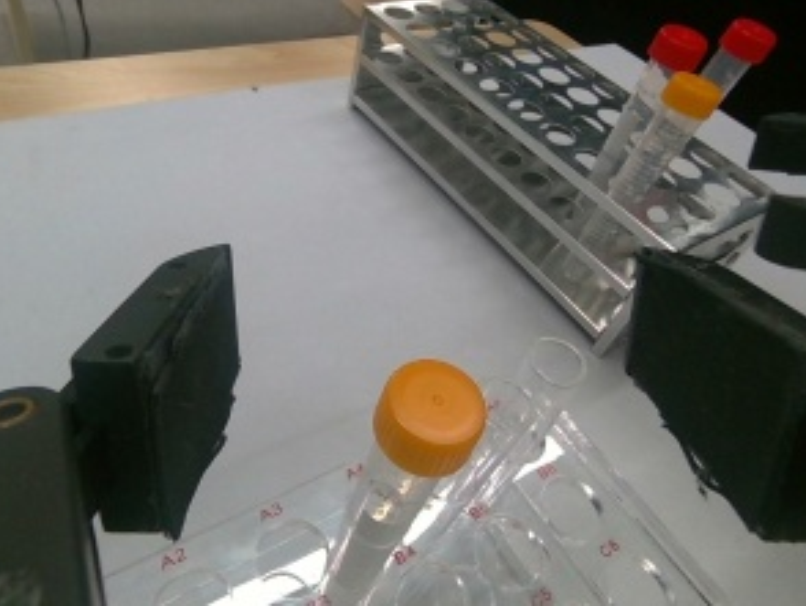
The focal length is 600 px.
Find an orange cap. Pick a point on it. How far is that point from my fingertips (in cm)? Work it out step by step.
Where the fingertips would meet: pixel (425, 287), depth ≈ 11.2 cm
Orange cap: pixel (431, 407), depth ≈ 11.3 cm
Ahead = object depth − fingertip depth = 11.3 − 11.2 = 0.1 cm
Right of the fingertips ≈ 0.1 cm
Down from the fingertips ≈ 2.3 cm
Total distance = √(ahead² + right² + down²) = √(0.1² + 0.1² + 2.3²) = 2.3 cm
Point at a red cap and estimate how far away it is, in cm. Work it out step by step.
Pixel: (678, 50)
Opposite edges: (655, 35), (699, 57)
Apparent span = √((699 − 655)² + (57 − 35)²) = 49 px
Real span ≈ 2.0 cm
Distance from the camera = focal length × real span / apparent span = 600 × 2.0 / 49 = 24.5 cm
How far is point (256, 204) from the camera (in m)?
0.333
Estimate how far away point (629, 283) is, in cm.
27.4
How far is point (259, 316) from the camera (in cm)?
27.8
